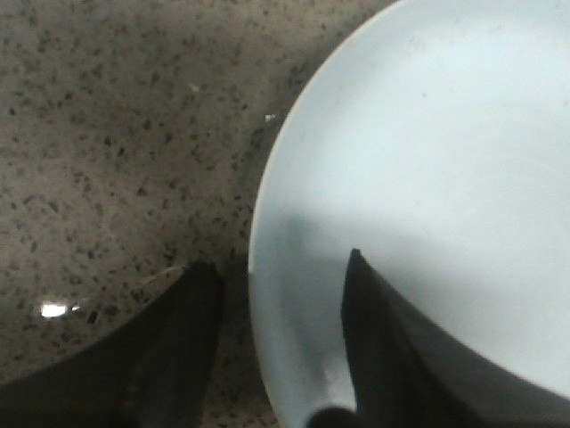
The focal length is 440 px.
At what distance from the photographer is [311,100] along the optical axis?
0.425 ft

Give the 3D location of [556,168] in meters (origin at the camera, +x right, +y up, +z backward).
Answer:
(0.100, 0.009, -0.162)

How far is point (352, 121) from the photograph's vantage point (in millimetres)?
140

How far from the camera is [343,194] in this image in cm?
14.1

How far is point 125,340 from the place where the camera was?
0.080m

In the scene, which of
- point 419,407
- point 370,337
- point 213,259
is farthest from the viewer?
point 213,259

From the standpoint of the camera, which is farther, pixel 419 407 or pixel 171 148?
pixel 171 148

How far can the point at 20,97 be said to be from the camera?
0.416 feet

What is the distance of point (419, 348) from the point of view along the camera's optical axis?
8.0 cm

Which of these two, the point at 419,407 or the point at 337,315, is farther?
the point at 337,315

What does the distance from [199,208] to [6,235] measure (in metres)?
0.053

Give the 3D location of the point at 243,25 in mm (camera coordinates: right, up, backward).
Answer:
(-14, 54, -142)

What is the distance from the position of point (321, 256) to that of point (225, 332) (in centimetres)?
3.7

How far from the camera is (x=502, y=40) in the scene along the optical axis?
0.510ft

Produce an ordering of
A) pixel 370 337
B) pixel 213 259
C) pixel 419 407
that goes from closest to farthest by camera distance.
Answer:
1. pixel 419 407
2. pixel 370 337
3. pixel 213 259

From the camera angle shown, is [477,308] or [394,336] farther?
[477,308]

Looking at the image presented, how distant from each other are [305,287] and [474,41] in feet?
0.335

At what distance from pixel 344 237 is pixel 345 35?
68mm

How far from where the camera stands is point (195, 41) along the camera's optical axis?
0.453 feet

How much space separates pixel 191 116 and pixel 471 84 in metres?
0.097

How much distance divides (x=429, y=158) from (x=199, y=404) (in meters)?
0.105

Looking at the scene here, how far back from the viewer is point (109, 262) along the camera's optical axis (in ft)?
0.420

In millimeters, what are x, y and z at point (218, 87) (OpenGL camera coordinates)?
(-21, 34, -138)
